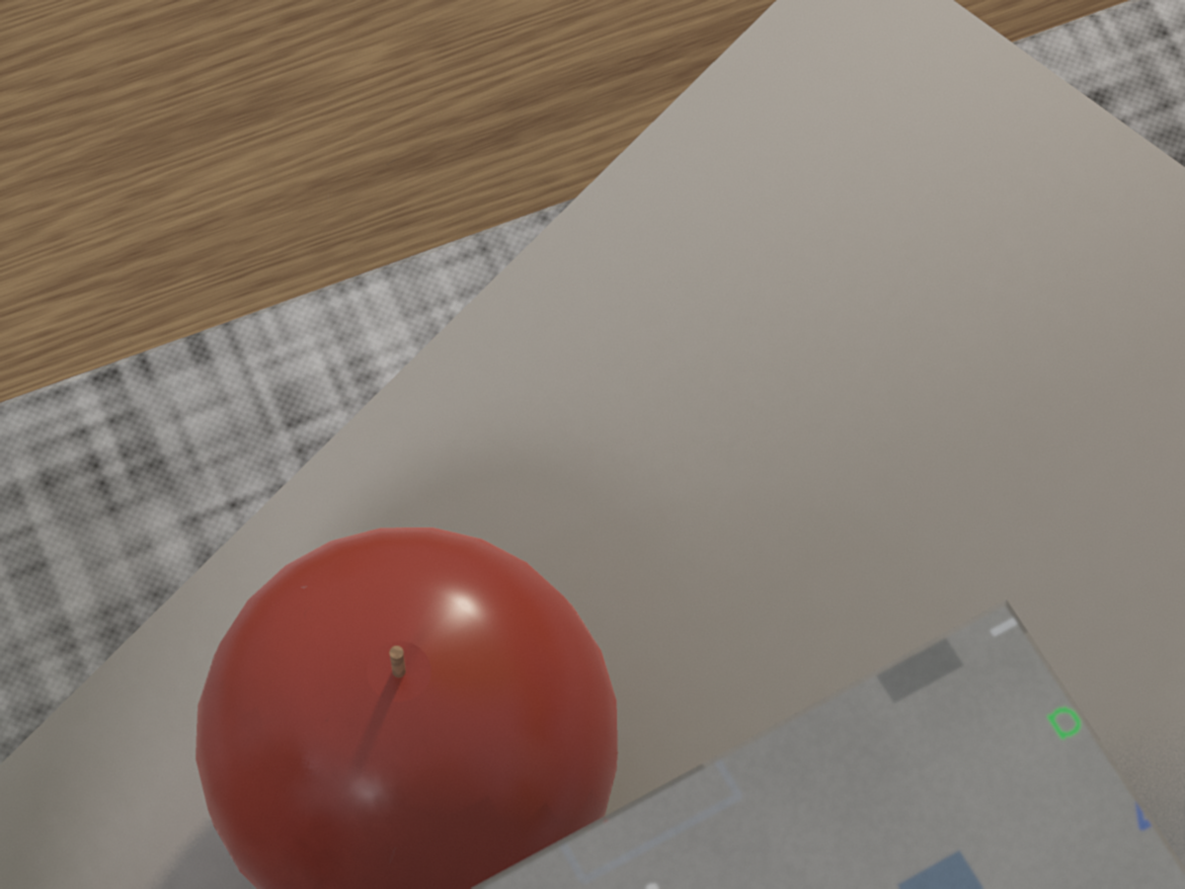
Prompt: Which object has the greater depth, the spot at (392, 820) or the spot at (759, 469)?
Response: Looks like the spot at (759, 469).

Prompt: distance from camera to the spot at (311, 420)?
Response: Around 64.7 centimetres.

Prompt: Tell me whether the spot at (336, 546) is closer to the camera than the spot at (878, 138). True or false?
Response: True.

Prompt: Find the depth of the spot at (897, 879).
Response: It's about 31.2 centimetres away.

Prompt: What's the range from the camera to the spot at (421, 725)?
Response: 53.7 centimetres from the camera.

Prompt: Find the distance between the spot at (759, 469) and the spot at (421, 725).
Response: About 13.5 centimetres apart.

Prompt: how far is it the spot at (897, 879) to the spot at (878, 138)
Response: Just about 38.7 centimetres.

